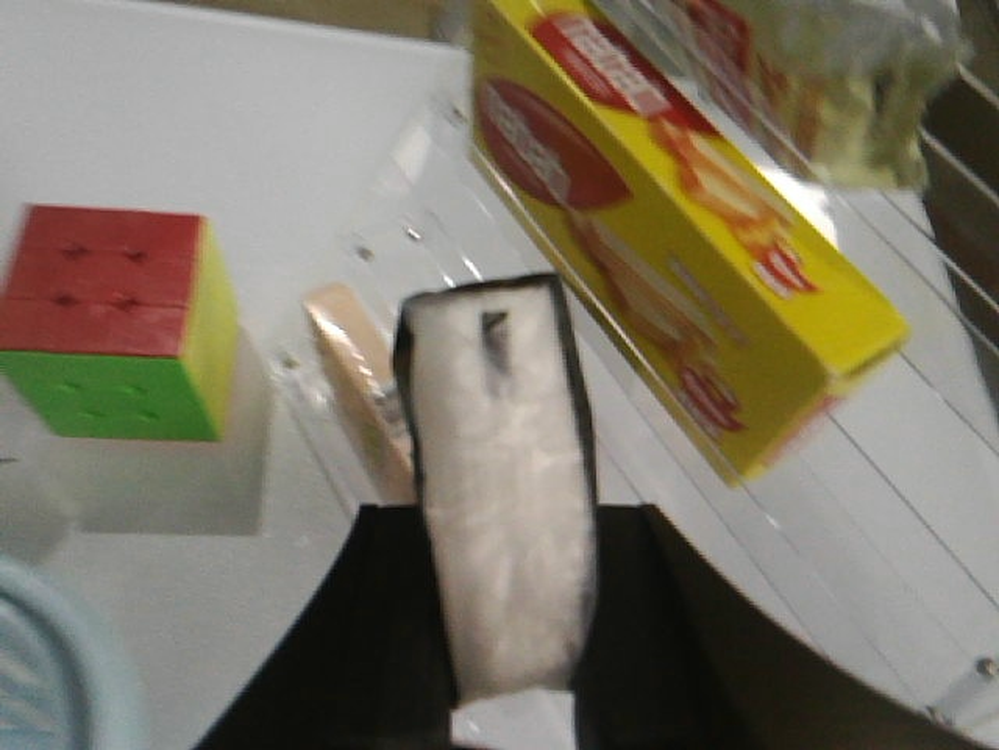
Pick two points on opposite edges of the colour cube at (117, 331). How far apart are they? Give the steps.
True span: about 12.1 cm
Edges: (113, 436), (123, 210)
Apparent span = sqrt((123 - 113)^2 + (436 - 210)^2) = 226 px
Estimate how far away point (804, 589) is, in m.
0.436
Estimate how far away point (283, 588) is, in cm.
39.8
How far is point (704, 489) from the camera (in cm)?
45.8
